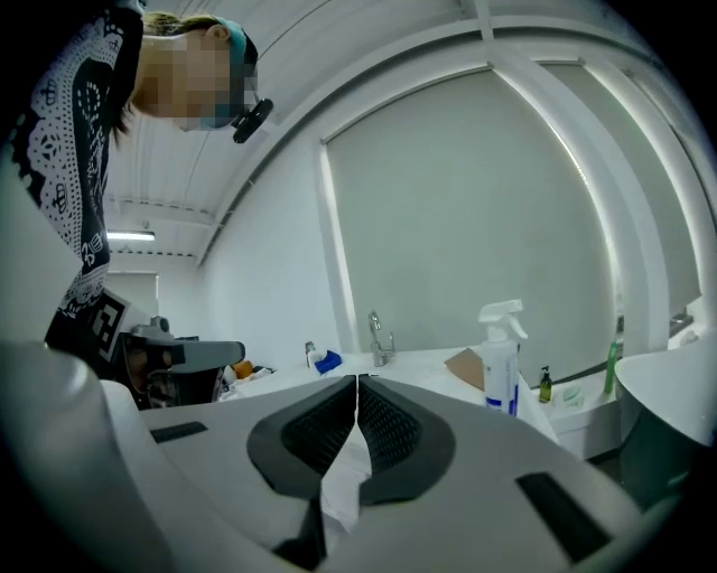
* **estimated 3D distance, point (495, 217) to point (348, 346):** 105.9 cm
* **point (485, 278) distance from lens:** 69.0 cm
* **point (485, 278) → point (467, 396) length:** 57.7 cm
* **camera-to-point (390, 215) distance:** 93.7 cm
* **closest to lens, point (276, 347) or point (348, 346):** point (348, 346)
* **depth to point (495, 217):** 64.8 cm
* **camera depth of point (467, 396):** 35.4 cm
